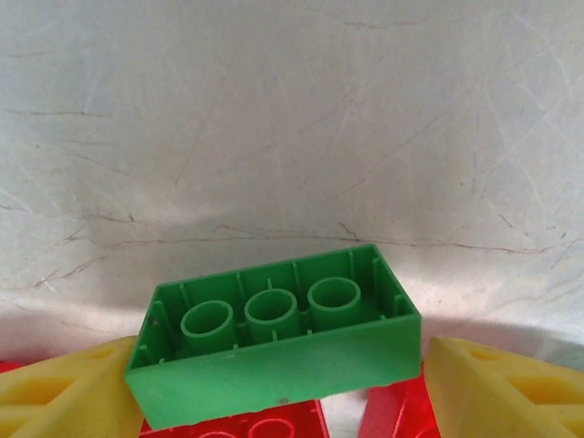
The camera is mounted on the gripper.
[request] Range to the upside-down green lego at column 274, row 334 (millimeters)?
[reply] approximately 79mm
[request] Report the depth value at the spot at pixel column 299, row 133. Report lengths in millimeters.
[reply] approximately 87mm
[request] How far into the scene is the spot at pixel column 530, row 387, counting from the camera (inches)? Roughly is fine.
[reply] approximately 3in
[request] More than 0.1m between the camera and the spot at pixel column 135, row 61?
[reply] no
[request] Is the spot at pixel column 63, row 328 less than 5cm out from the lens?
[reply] no
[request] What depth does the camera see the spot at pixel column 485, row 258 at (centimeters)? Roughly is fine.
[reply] approximately 11cm
